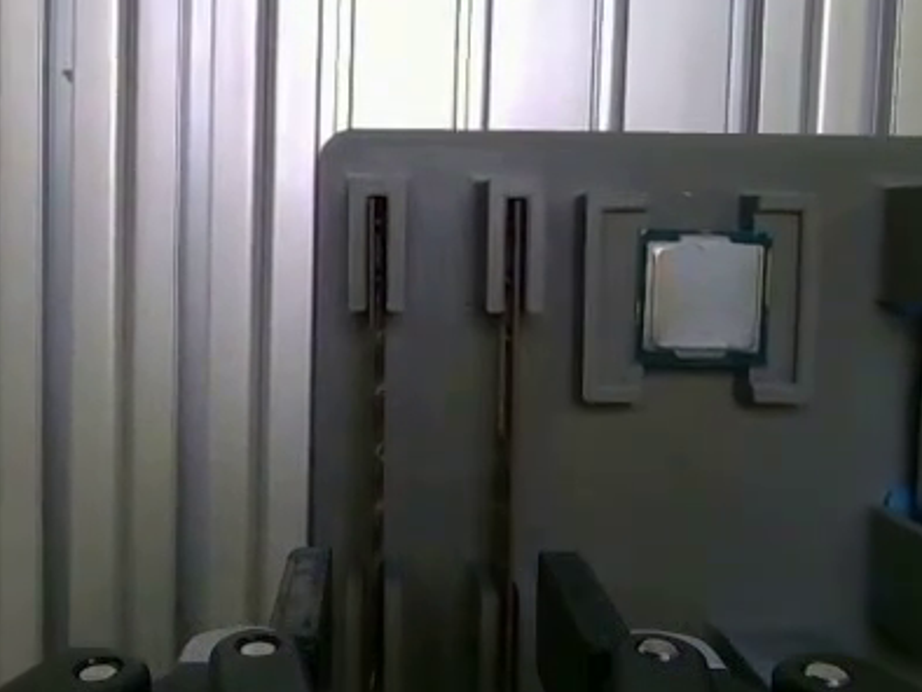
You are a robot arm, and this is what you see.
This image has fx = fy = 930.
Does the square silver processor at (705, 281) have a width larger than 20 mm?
Yes.

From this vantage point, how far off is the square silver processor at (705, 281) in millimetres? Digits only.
249

